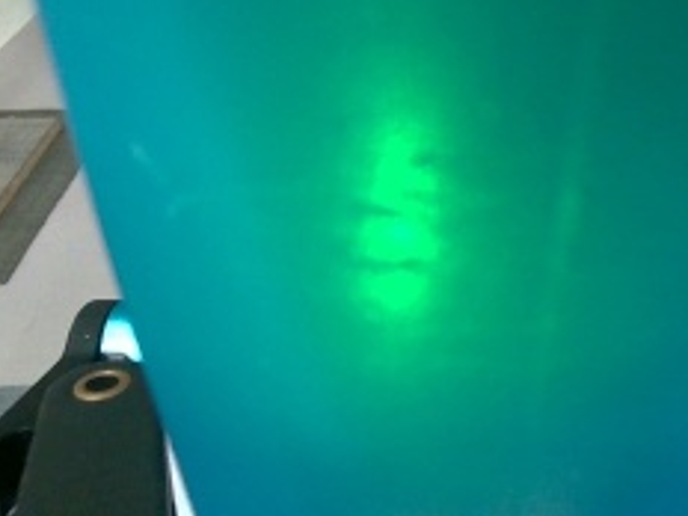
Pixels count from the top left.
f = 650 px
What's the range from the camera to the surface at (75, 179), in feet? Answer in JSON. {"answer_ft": 5.2}
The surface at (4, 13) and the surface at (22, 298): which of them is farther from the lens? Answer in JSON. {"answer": "surface at (4, 13)"}
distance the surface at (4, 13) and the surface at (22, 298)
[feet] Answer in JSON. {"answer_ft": 5.6}
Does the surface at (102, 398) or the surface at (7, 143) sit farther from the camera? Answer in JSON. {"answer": "surface at (7, 143)"}
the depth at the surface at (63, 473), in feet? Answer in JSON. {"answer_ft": 0.2}
